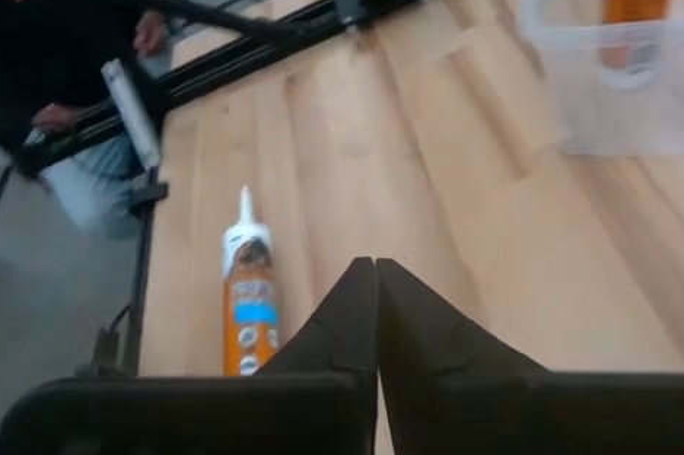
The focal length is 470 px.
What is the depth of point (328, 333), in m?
0.069
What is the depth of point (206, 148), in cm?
63.0
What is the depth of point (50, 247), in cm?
208.9
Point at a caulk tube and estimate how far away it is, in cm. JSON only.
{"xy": [251, 312], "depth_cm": 40.3}
